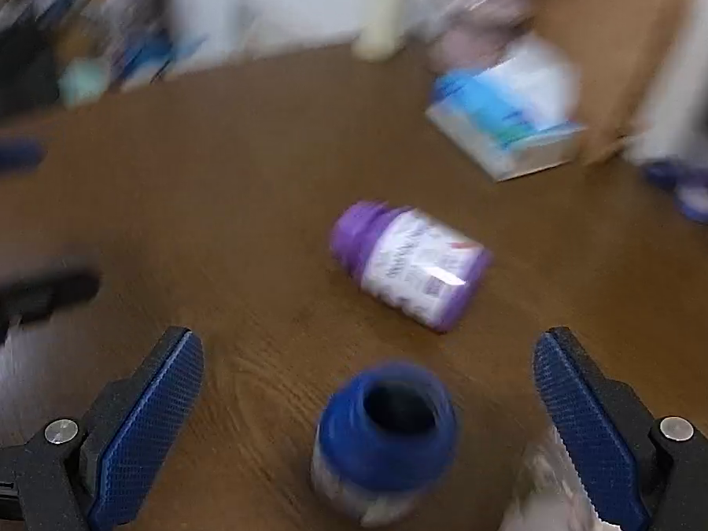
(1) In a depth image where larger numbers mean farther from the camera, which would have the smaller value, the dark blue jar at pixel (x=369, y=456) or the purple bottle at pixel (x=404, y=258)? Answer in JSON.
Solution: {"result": "the dark blue jar"}
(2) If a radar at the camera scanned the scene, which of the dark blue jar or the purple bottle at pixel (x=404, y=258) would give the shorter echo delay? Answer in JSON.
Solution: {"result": "the dark blue jar"}
